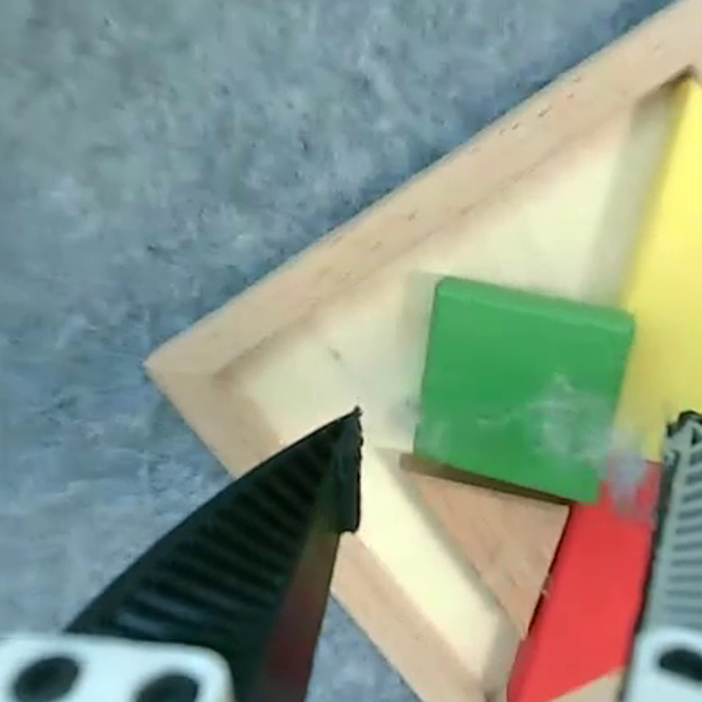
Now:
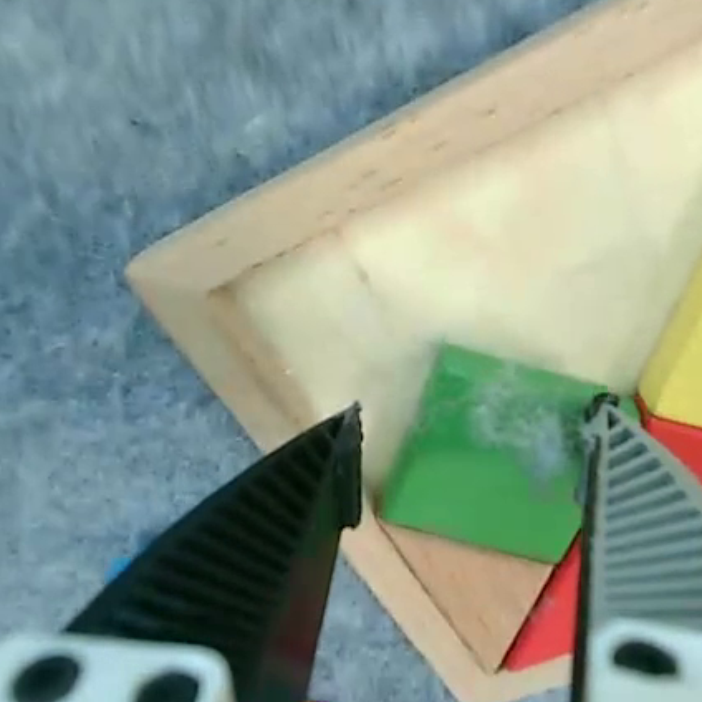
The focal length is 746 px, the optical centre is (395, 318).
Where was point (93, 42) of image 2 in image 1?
[118, 192]
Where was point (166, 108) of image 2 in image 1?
[173, 235]
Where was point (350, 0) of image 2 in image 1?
[305, 145]
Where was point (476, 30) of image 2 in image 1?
[401, 158]
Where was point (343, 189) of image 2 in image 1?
[309, 284]
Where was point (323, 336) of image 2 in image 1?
[309, 408]
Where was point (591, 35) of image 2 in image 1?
[481, 152]
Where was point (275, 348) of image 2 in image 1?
[271, 421]
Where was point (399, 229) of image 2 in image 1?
[361, 313]
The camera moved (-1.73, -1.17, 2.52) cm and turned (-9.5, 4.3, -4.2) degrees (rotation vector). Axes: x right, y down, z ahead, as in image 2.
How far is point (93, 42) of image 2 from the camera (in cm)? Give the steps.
Same point in image 1: (118, 192)
Lens distortion: small
Without the rotation = (118, 192) rotated by (9.5, -4.3, 4.2) degrees = (53, 29)
Shift in x = 53 - 93 = -40 px
Pixels from centre = 53 - 395 = -342 px
Depth = (focal length · move right - pixels from centre · move ahead) / shift = (746 · (-1.73) - (-342) · 2.52) / (-40) = (-1290.58 - (-861.84)) / (-40) = -428.74 / (-40) = 10.7 cm
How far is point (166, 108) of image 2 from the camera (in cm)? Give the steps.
Same point in image 1: (173, 235)
Lens distortion: small
Without the rotation = (173, 235) rotated by (9.5, -4.3, 4.2) degrees = (113, 83)
Shift in x = 113 - 166 = -53 px
Pixels from centre = 113 - 395 = -282 px
Depth = (focal length · move right - pixels from centre · move ahead) / shift = (746 · (-1.73) - (-282) · 2.52) / (-53) = (-1290.58 - (-710.64)) / (-53) = -579.94 / (-53) = 10.9 cm
